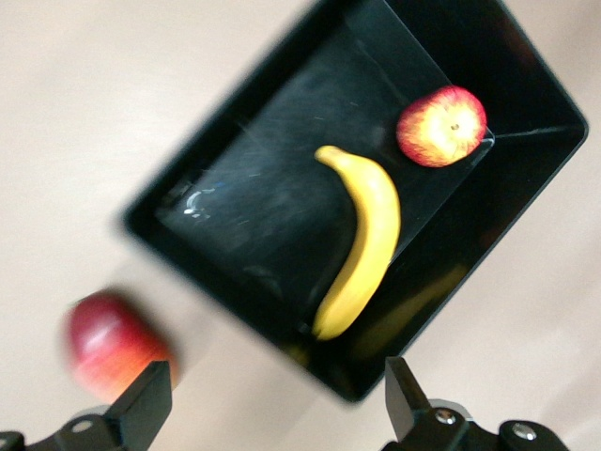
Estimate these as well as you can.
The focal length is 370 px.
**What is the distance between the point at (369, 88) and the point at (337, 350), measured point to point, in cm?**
About 26.8 centimetres apart.

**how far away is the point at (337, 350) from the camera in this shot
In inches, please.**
Maybe 14.7 inches.

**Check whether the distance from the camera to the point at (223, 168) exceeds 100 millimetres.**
yes

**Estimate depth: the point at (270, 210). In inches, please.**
It's roughly 14.2 inches from the lens.

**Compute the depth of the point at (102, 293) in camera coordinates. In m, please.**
Somewhere near 0.314 metres.

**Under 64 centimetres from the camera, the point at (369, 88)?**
yes

